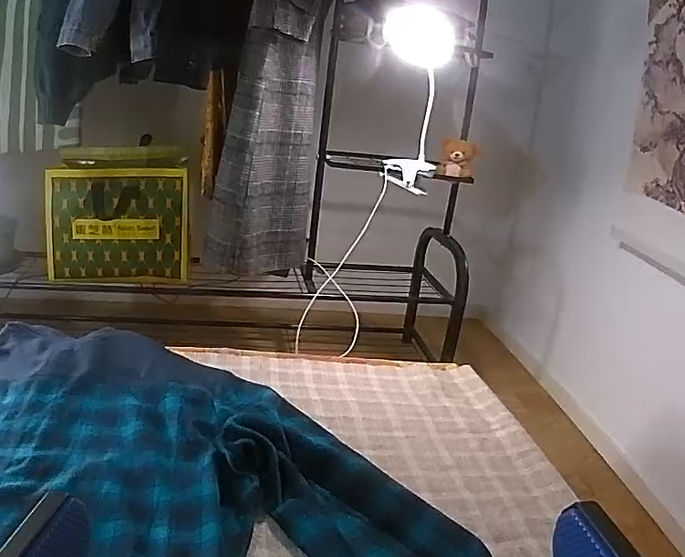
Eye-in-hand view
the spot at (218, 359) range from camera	78 cm
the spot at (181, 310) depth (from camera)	157 cm
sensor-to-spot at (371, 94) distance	153 cm
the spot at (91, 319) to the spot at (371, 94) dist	102 cm
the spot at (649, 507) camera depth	103 cm
